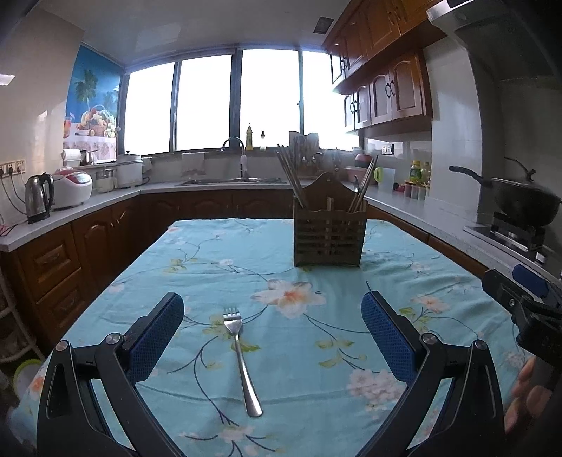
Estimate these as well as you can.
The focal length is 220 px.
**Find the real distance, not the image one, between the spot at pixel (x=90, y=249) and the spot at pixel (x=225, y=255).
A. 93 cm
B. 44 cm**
A

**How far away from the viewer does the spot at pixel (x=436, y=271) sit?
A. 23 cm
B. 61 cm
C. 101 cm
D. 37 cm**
D

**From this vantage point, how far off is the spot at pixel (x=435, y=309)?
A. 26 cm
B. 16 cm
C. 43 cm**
A

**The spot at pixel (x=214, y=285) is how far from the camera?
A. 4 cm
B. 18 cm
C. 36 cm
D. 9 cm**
C

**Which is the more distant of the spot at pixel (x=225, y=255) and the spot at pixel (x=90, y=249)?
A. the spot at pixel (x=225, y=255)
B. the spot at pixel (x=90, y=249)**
B

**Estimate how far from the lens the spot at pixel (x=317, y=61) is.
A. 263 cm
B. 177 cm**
B

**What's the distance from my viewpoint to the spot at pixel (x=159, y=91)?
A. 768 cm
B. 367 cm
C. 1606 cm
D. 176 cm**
D

